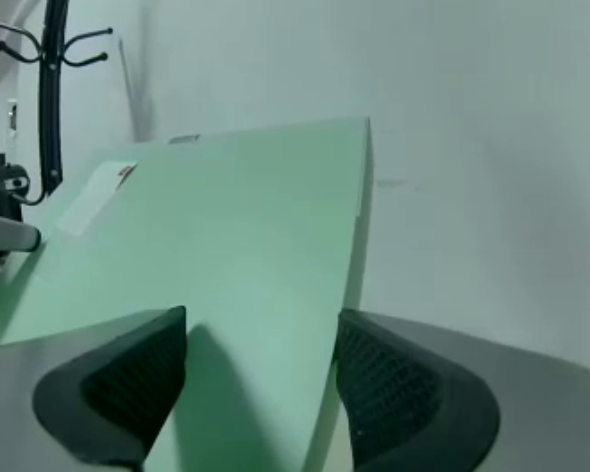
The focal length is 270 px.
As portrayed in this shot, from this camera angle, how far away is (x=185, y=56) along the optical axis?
1.618 ft

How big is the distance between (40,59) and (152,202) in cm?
64.3

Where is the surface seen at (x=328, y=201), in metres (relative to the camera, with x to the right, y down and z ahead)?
(0.014, -0.014, 0.114)

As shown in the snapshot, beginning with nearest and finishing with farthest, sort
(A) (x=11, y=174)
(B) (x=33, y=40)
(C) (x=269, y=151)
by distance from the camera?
(C) (x=269, y=151) < (B) (x=33, y=40) < (A) (x=11, y=174)

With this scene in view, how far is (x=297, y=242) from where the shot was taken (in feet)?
0.36

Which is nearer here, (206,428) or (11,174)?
(206,428)

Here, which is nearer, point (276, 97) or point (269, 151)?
point (269, 151)

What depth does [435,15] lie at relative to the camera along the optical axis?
30.8 centimetres

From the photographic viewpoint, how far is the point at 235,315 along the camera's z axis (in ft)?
0.35

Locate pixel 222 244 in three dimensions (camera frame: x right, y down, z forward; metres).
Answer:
(-0.032, 0.004, 0.118)

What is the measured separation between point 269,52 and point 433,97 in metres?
0.30

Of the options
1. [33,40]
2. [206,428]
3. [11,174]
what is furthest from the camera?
[11,174]

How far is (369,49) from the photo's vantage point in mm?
362

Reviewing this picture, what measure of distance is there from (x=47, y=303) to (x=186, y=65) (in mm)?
574

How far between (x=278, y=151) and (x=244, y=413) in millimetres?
114

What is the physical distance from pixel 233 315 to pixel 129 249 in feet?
0.23

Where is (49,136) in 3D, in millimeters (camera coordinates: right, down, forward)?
(-550, -201, 433)

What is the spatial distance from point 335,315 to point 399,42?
1.413 feet

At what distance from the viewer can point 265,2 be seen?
39.4 centimetres

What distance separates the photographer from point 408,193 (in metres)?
0.41

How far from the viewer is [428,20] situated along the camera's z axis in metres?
0.32

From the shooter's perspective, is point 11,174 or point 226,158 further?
point 11,174

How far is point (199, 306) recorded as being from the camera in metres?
0.11
